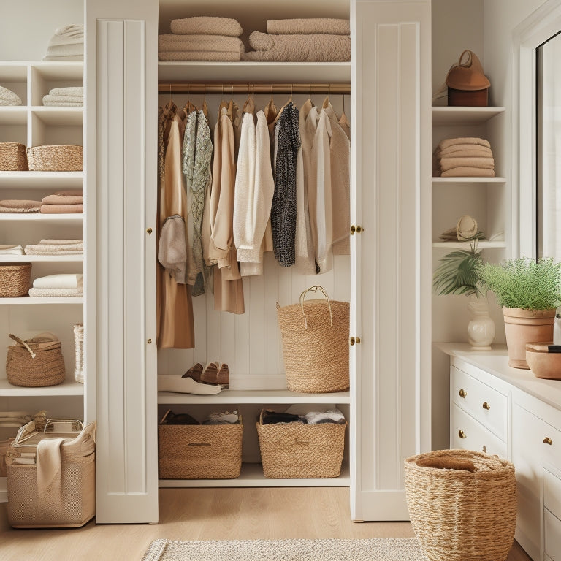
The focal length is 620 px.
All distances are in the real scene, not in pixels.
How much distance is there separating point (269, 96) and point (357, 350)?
1562 millimetres

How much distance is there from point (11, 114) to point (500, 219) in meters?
2.54

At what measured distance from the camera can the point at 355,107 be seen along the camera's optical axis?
8.85ft

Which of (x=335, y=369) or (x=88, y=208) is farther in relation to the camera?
(x=335, y=369)

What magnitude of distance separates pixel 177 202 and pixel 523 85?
1761 mm

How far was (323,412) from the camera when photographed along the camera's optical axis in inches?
132

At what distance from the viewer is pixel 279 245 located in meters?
3.13

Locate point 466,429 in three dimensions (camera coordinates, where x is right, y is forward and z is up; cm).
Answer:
(85, 281, -68)

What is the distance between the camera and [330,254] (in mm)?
3205

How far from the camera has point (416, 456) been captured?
7.74ft

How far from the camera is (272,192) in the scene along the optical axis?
308cm

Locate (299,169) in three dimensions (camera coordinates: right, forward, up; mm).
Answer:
(95, 3152, 568)

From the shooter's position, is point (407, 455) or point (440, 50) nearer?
point (407, 455)

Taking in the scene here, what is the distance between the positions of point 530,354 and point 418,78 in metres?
1.28

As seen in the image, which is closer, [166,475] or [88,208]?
[88,208]

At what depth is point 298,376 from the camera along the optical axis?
3219mm

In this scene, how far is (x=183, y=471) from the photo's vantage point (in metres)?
3.19

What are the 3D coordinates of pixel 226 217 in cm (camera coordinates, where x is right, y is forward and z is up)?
(-27, 308, 31)

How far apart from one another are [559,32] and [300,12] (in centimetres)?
127

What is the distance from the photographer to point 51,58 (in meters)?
3.11

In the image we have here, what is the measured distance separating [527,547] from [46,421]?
7.28 ft
